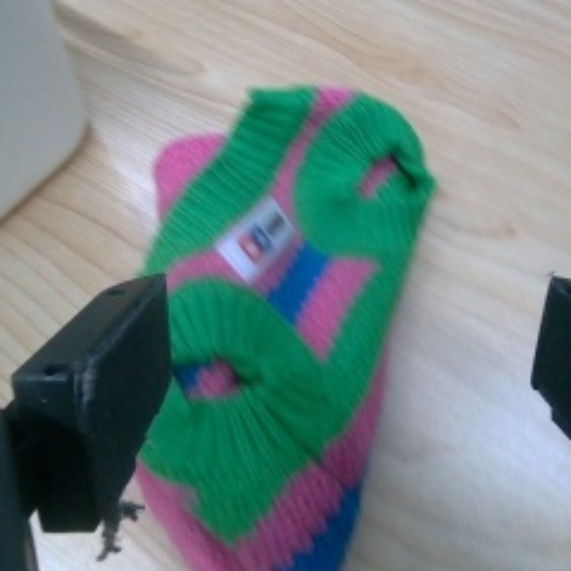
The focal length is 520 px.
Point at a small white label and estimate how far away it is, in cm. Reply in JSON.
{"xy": [255, 243], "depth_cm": 16.2}
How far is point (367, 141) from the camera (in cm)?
18.9
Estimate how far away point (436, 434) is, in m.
0.184
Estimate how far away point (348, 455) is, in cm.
14.3
